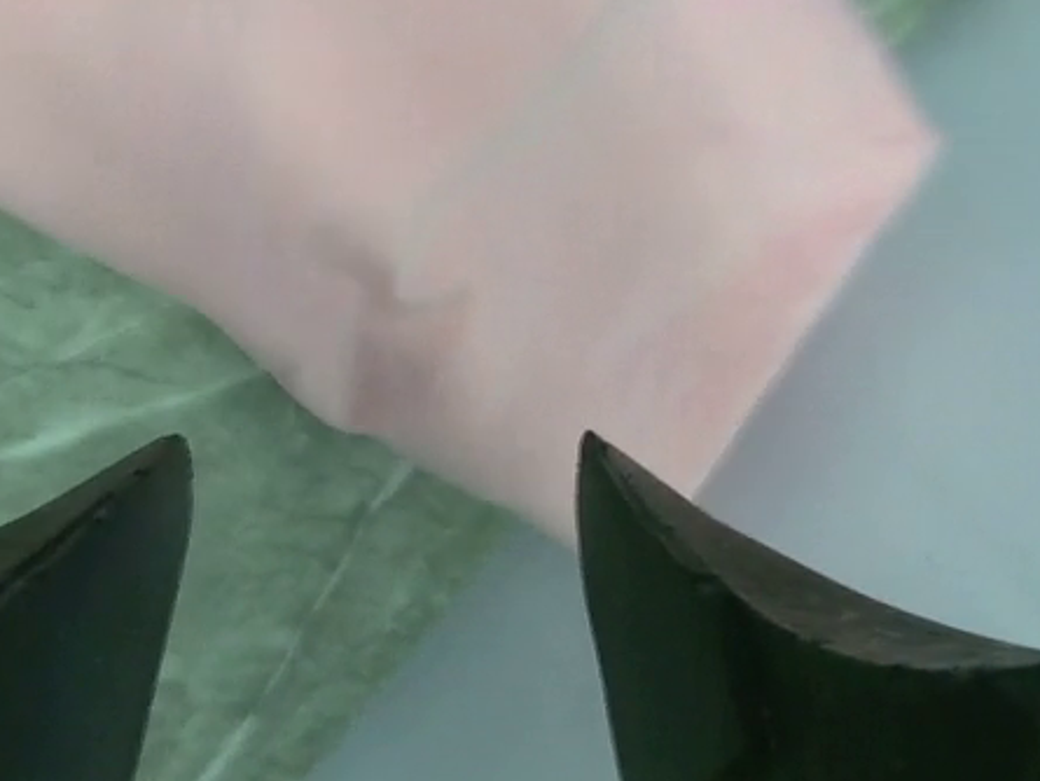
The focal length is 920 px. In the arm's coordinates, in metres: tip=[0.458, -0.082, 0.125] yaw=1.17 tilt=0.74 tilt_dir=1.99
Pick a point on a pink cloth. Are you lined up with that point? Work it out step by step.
Pink cloth: pixel (494, 99)
Where the gripper would land if lowered straight down: (214, 325)
Error right in the image ≈ 0.072 m
Error up in the image ≈ 0.047 m
Image right, in the arm's axes = (cos(yaw), sin(yaw)) = (cos(1.17), sin(1.17)) = (0.390, 0.921)
Image up, in the arm's axes = (-sin(yaw), cos(yaw)) = (-0.921, 0.390)
Move = error right × image right + error up × image up = 0.072 × (0.390, 0.921) + 0.047 × (-0.921, 0.390) = (-0.015, 0.085) m
New position = tip + move = (0.458, -0.082) + (-0.015, 0.085) = (0.443, 0.003) m
Length of the move = √((-0.015)² + 0.085²) = 0.086 m
Lined up (within 0.02 m)? 0.086 ≥ 0.02, so no
